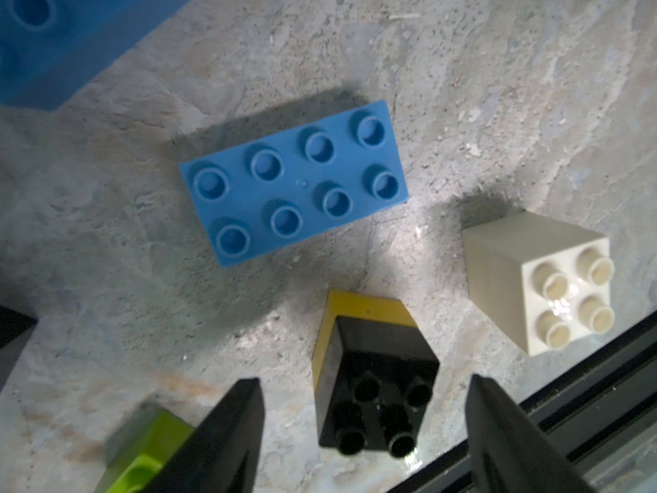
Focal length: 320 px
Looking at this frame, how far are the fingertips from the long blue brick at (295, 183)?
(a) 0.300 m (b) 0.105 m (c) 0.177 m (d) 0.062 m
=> d
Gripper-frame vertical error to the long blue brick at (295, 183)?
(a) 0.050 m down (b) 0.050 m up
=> b
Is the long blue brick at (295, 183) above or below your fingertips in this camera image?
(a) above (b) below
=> a
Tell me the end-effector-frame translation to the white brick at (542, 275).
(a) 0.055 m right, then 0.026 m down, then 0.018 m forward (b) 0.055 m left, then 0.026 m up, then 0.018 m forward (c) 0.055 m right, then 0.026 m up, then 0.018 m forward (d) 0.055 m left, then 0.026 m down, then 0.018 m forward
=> c
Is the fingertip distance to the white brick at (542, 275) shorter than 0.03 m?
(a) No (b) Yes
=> a
